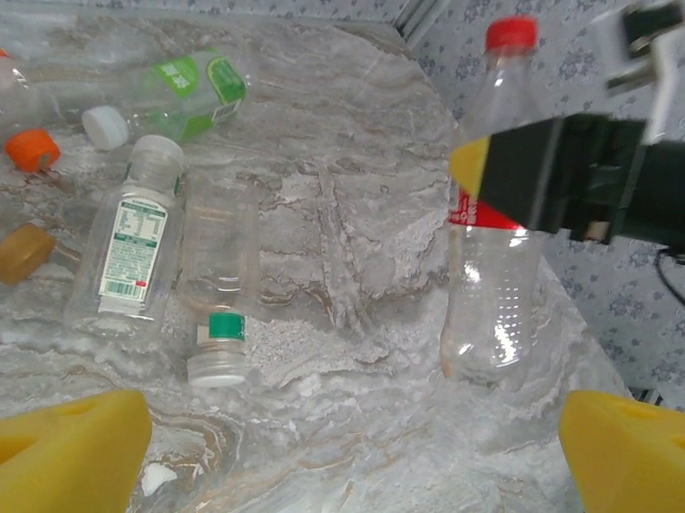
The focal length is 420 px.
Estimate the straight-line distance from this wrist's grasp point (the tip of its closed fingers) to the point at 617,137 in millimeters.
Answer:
194

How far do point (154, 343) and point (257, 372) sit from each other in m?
0.083

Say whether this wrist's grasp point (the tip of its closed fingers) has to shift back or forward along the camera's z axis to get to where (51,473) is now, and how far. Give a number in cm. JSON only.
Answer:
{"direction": "back", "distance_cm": 2.7}

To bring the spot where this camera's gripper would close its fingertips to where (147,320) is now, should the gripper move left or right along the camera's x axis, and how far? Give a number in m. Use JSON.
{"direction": "left", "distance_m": 0.133}

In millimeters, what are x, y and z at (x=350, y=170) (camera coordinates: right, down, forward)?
(3, -104, 503)

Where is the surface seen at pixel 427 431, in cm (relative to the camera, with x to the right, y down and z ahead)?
(7.8, 17.0, 40.7)

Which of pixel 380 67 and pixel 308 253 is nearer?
pixel 308 253

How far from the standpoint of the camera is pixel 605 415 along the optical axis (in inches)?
3.04

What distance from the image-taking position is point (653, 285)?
0.598 metres

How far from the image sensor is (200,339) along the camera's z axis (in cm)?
31.9

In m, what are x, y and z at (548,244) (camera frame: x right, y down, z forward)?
(0.332, -0.021, 0.692)

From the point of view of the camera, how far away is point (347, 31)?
2.053 ft

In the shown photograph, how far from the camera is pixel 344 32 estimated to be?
24.33 inches

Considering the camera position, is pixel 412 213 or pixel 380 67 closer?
pixel 412 213

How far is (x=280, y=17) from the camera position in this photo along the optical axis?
1.830 ft

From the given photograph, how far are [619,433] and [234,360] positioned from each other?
25.9cm

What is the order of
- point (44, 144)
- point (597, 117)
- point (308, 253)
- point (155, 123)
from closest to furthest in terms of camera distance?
point (597, 117), point (44, 144), point (155, 123), point (308, 253)

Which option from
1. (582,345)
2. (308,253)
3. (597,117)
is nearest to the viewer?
(597,117)

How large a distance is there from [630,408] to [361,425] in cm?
32.3

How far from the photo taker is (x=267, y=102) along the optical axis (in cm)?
48.0

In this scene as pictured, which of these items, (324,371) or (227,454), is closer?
(227,454)

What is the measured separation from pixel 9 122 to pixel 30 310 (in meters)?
0.136

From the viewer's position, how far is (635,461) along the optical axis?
2.73 inches

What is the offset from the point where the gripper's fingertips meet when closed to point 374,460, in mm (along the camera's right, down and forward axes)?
(22, 144, 275)

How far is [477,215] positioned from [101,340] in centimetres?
27.5

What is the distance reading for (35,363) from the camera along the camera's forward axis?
0.275m

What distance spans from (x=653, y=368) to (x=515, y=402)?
1.015 ft
